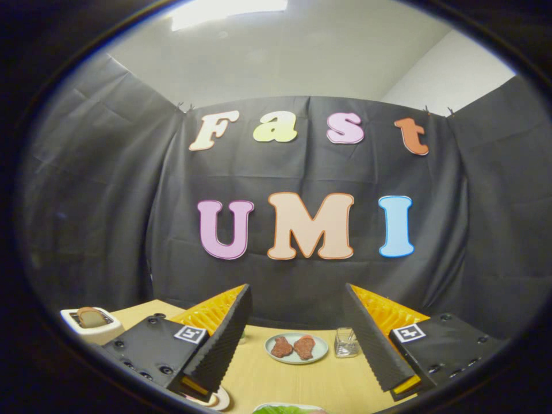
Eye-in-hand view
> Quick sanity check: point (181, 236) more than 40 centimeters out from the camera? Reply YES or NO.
YES
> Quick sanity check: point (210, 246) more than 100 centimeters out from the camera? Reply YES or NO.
NO
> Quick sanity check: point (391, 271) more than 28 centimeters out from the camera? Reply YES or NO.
YES
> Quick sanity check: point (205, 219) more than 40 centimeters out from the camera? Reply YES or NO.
YES
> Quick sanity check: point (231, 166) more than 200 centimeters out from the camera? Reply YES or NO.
NO
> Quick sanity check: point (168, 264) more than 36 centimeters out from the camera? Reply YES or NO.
YES
